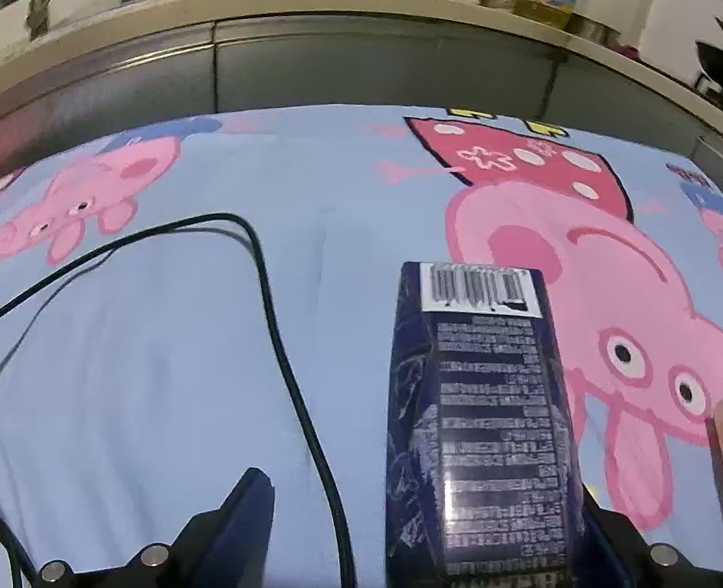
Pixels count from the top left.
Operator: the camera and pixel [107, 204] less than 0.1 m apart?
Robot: no
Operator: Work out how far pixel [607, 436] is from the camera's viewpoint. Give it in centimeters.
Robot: 13.2 cm
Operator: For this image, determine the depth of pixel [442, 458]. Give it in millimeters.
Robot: 85 mm
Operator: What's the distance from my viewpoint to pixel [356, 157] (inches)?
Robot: 10.8 in
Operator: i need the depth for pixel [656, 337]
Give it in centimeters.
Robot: 17.3 cm
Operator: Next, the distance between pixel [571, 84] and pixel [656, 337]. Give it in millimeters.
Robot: 860 mm
